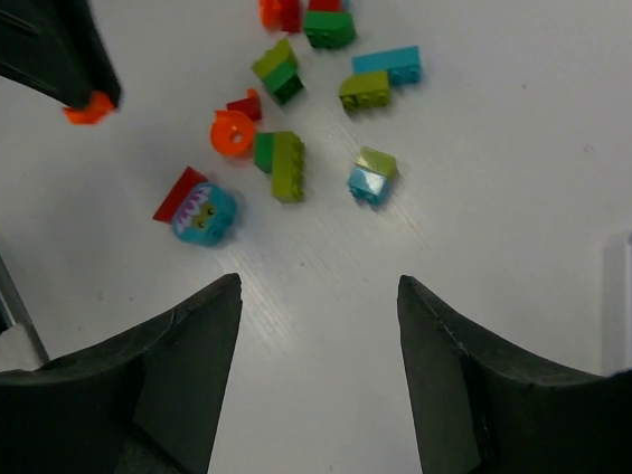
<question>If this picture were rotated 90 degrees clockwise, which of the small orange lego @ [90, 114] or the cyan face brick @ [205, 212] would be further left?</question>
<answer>the cyan face brick</answer>
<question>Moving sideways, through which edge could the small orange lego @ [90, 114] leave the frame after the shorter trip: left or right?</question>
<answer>left</answer>
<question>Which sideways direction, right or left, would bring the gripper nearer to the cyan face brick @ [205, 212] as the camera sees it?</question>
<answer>left</answer>
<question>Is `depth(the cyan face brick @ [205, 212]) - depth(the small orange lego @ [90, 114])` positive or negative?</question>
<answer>positive</answer>
